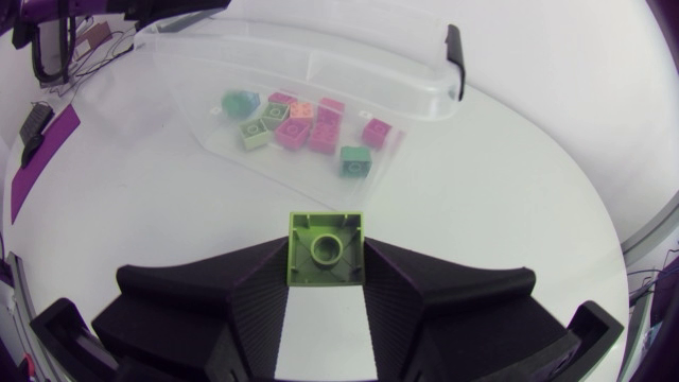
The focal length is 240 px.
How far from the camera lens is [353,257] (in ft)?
0.329

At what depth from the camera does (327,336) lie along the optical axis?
0.180 meters

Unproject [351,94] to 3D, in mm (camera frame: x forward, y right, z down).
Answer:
(109, 10, -40)

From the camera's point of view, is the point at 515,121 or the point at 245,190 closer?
the point at 245,190

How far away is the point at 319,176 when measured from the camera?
28.1cm

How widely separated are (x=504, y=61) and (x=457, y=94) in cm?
46.1

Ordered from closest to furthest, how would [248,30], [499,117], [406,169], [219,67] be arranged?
[219,67] < [406,169] < [499,117] < [248,30]

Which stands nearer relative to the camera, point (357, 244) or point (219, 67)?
point (357, 244)

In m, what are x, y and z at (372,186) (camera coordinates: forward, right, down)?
(0.277, 0.050, 0.009)

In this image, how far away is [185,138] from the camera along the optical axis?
11.97 inches

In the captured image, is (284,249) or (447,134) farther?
(447,134)

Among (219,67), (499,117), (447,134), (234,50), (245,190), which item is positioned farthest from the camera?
(499,117)

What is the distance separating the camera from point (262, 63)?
11.6 centimetres

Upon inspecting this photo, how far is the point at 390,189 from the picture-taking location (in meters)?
0.277

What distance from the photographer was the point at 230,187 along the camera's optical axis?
0.263 meters

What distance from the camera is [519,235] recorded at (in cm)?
24.7

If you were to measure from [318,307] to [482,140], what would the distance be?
0.356 meters

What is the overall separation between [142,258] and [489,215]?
1.388 feet

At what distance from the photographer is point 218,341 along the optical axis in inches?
1.28

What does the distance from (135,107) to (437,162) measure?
1.800ft

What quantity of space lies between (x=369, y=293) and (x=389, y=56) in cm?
53.3

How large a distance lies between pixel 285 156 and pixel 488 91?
487mm

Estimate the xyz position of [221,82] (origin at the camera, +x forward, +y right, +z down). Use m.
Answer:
(0.169, -0.087, -0.078)
